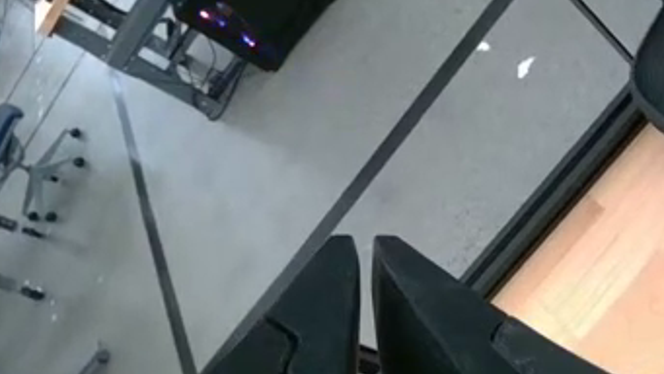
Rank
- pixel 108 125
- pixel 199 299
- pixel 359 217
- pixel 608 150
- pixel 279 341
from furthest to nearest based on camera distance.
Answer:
pixel 108 125 → pixel 199 299 → pixel 359 217 → pixel 608 150 → pixel 279 341

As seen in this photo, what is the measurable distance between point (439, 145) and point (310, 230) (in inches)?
20.81

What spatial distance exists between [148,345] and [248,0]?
4.661 feet

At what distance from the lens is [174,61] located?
9.355ft

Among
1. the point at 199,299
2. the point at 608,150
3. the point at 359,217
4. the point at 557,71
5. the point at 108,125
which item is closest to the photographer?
the point at 608,150

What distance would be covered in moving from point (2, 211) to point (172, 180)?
1966 mm

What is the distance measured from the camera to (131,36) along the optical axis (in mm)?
2517

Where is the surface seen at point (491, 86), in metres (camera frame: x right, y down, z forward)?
(0.433, -0.275, 1.732)

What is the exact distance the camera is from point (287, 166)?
2.306 meters

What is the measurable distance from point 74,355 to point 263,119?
1.489m

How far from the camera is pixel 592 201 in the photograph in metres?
0.440

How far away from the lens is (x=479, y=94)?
175.8 centimetres

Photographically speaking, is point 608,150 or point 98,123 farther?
point 98,123

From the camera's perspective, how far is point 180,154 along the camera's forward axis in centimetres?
298.7

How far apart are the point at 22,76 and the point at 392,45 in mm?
3420

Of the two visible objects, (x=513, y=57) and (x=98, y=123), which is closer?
(x=513, y=57)

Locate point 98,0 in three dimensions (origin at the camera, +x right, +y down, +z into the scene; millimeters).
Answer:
(-991, -787, 2573)

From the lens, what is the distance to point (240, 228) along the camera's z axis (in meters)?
2.364

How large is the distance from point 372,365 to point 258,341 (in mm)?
457

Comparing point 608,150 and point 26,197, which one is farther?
point 26,197

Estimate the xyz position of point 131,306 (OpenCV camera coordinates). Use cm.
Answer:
(-88.5, 52.5, 276.3)

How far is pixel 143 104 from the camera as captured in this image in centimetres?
357.4

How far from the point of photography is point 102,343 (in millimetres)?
2822
